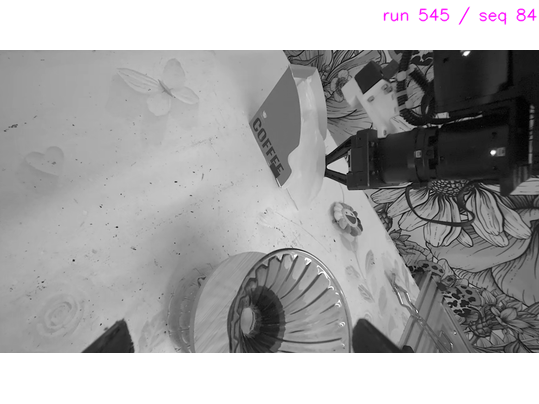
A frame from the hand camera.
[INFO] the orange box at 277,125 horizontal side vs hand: Right
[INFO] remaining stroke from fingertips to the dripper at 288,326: 8.1 centimeters
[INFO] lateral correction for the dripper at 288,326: Right
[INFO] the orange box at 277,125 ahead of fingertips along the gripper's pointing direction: 31.5 centimeters
